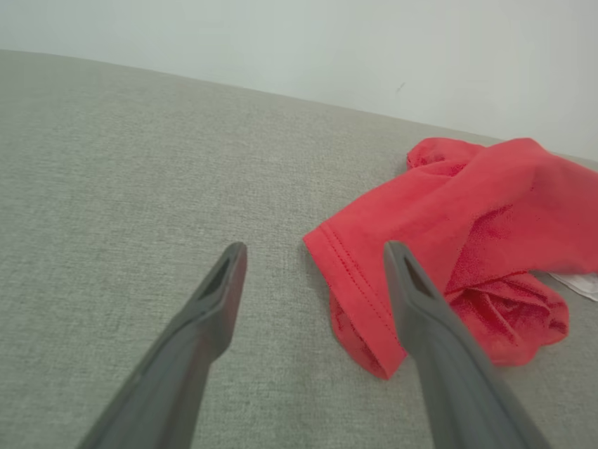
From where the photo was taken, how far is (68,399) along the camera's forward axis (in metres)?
0.132

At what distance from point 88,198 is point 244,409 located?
0.154 metres

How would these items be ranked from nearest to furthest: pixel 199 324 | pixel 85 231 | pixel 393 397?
pixel 199 324 → pixel 393 397 → pixel 85 231

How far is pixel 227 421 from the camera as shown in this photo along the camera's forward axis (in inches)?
5.40

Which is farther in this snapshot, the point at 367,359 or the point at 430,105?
the point at 430,105

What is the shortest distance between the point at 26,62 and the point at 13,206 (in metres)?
0.251

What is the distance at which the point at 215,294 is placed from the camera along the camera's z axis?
85 millimetres

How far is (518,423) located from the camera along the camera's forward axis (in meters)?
0.053

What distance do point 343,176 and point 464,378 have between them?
225 millimetres

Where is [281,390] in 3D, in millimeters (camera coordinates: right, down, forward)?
(-8, 75, 149)

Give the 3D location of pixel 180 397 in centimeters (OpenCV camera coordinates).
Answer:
(-2.3, 3.4, 6.4)

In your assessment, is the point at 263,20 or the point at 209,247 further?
the point at 263,20

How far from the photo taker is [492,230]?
198mm

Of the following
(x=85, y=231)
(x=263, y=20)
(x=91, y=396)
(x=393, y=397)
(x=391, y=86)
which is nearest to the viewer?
(x=91, y=396)

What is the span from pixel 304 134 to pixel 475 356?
0.283 meters

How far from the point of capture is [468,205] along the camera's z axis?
0.610 ft

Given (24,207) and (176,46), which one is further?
(176,46)

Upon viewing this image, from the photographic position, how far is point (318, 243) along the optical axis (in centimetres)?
19.4

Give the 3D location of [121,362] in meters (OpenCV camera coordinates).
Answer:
(-0.077, 0.060, 0.145)

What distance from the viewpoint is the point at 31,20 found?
49.3 cm

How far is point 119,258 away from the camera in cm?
18.0

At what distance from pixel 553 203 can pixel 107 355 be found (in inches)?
10.38
